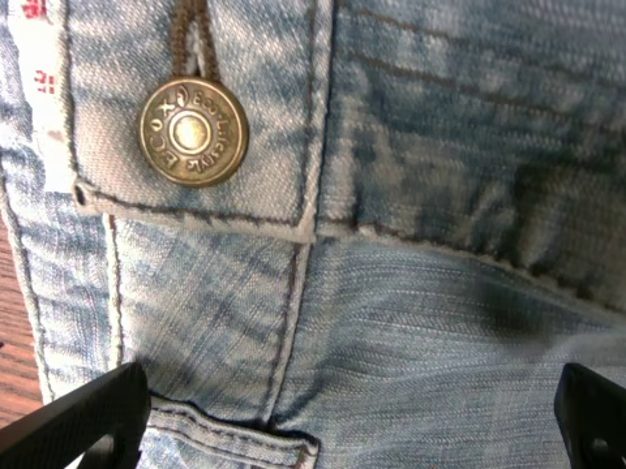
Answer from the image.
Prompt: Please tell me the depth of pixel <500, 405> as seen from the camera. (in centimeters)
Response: I'd say 10.8 centimeters.

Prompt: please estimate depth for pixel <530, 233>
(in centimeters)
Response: Around 8.7 centimeters.

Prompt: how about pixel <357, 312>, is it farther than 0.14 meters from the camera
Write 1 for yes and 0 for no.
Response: 0

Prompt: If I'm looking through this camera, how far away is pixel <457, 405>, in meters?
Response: Pixel <457, 405> sits about 0.110 meters away.

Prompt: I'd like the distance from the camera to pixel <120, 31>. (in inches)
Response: About 3.2 inches from the camera.

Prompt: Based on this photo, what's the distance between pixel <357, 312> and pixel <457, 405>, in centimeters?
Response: They're about 4.0 centimeters apart.

